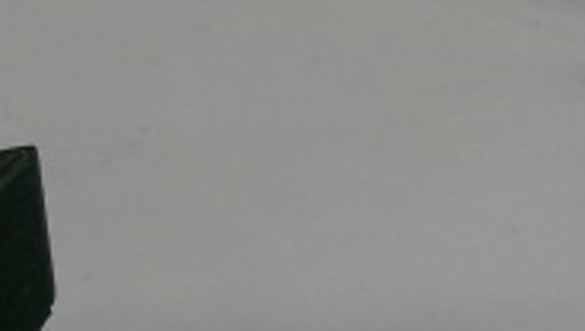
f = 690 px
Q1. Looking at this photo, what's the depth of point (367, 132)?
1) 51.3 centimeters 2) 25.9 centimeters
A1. 2

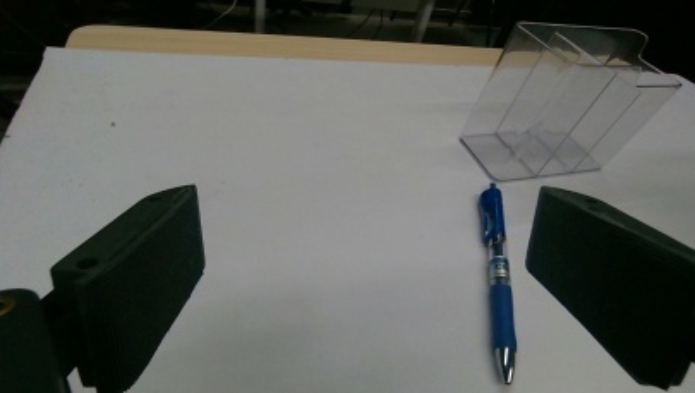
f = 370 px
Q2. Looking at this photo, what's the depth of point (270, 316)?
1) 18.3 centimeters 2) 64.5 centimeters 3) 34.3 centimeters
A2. 1

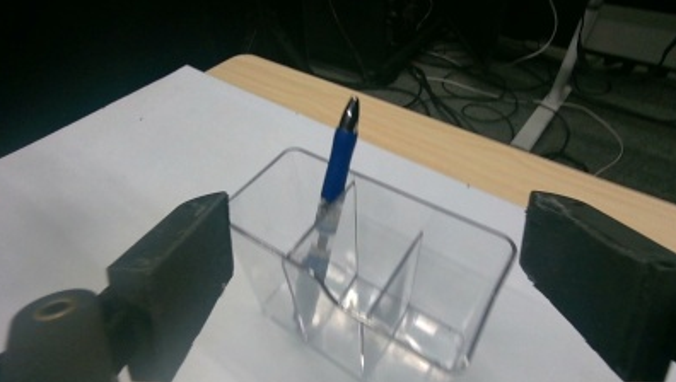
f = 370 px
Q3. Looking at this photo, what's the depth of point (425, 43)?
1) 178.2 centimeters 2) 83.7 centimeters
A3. 1

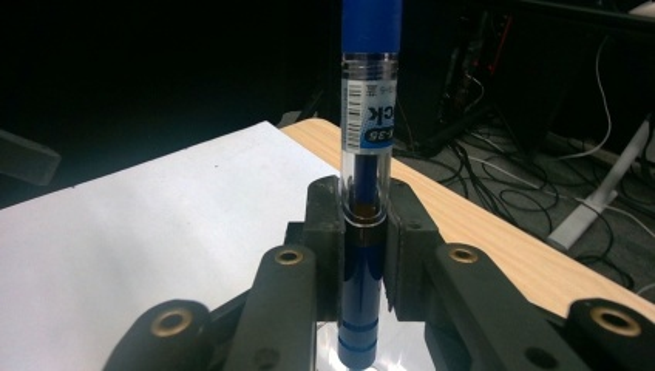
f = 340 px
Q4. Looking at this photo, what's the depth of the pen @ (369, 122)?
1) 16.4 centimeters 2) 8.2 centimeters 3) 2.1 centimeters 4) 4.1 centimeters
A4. 2

